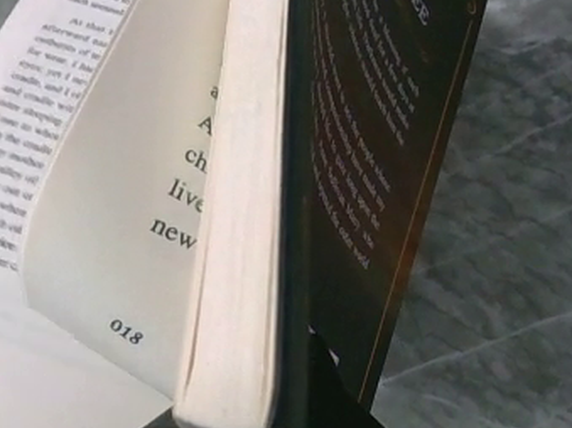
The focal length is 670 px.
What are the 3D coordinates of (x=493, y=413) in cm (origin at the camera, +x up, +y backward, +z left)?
(-8.6, -27.7, -8.9)

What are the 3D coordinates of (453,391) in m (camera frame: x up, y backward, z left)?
(-0.079, -0.289, -0.074)

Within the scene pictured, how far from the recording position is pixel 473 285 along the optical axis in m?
0.28

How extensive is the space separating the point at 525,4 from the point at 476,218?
90 millimetres

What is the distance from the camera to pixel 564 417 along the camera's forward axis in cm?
26.0

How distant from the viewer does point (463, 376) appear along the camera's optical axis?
286 millimetres

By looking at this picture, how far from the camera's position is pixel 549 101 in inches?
10.55

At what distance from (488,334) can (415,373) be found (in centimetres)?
4.0

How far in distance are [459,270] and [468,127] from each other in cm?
6.2

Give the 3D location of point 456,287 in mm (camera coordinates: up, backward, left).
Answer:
(-33, -290, -75)

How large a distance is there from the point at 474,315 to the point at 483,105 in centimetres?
9.1

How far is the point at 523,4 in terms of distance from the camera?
0.28 m

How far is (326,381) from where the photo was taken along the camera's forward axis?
106mm

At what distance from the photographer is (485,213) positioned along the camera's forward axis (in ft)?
0.93

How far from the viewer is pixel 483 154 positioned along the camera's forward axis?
28.4cm

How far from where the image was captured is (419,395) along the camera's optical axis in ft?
0.98
